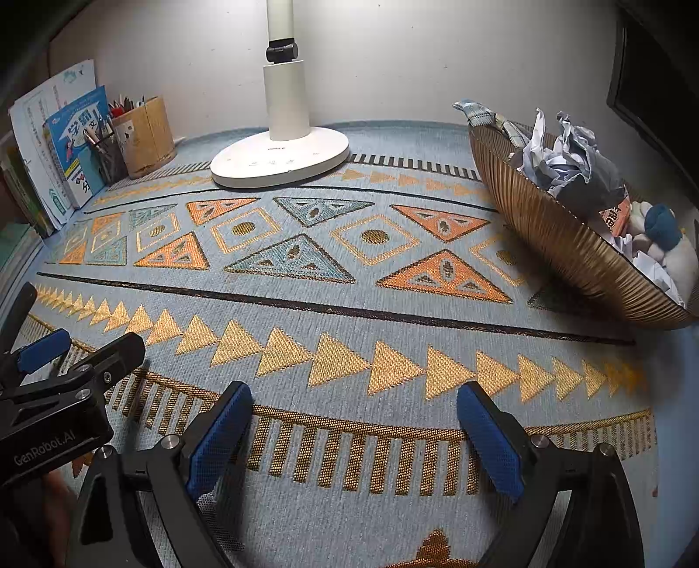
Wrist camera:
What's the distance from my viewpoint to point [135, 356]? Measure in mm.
107 millimeters.

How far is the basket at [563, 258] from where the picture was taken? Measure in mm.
113 millimeters.

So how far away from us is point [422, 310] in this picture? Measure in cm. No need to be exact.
14 centimeters.

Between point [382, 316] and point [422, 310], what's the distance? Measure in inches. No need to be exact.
1 inch.

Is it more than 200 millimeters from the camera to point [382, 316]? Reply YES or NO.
NO.

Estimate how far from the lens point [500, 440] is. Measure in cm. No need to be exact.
7 centimeters.

